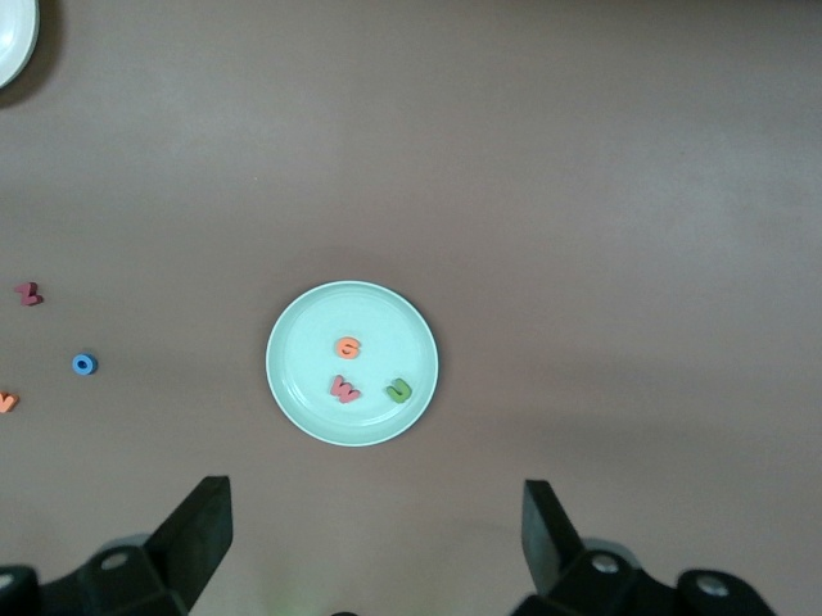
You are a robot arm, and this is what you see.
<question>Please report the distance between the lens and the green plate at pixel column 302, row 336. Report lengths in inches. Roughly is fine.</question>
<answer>Somewhere near 23 in.</answer>
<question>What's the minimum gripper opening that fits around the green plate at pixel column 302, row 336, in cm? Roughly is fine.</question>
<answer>20 cm</answer>
